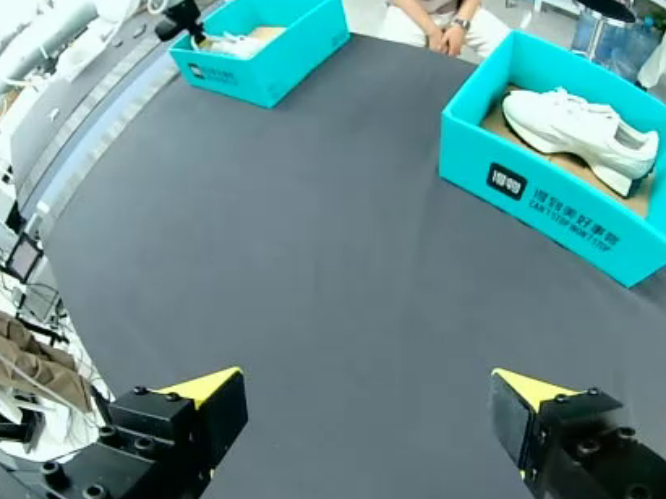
Measured from the camera, the closer of point (196, 242) and point (274, 379) is point (274, 379).
When point (495, 230) and point (201, 33) are compared by camera distance, the farther is point (201, 33).
The Euclidean distance from point (274, 379) to point (323, 417) measures 8.8 cm.
From the look of it, point (323, 417) is 42.1 cm from the camera.
The 3D distance between point (201, 33) and point (196, 242) comes to 54.6 cm.
The camera is separated from point (657, 167) by 40.8 cm.
Point (525, 51) sits 47.8 cm from the camera.
